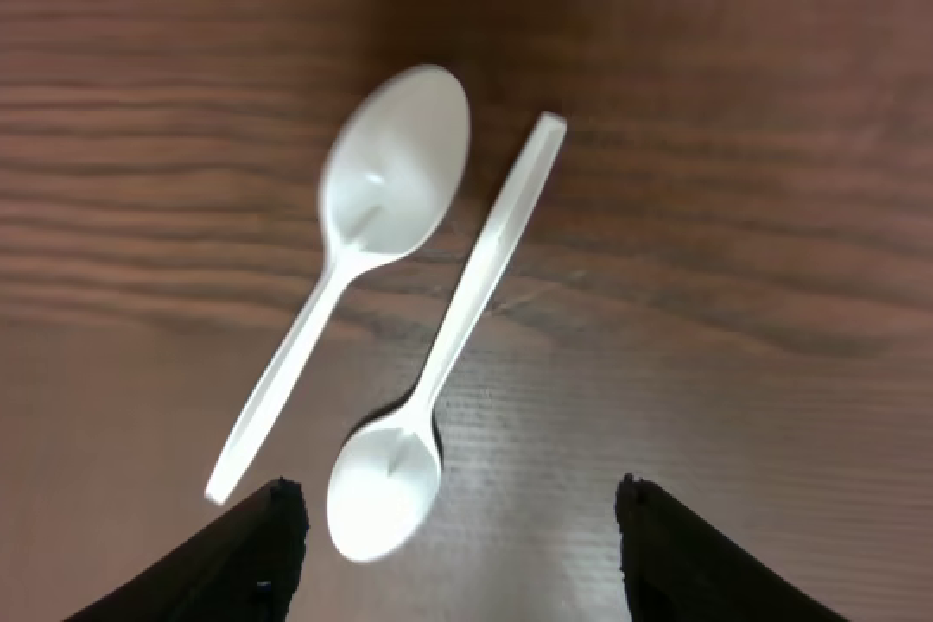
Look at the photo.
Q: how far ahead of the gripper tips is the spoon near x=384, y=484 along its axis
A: Approximately 8.1 centimeters
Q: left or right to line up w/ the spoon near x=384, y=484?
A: Left
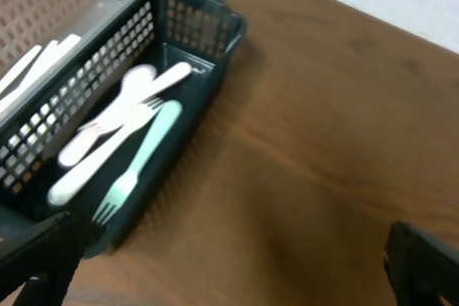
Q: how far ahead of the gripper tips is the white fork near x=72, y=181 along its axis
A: Approximately 19.5 centimeters
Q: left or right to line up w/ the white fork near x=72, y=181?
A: Left
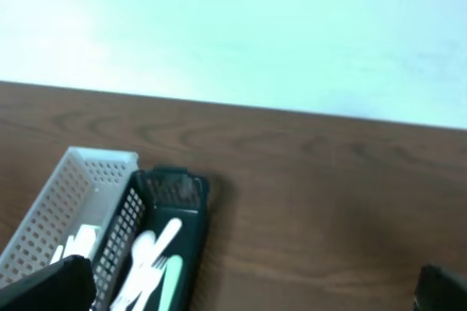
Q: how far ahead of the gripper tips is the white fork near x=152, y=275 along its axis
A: Approximately 31.3 centimeters
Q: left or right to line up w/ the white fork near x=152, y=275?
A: Left
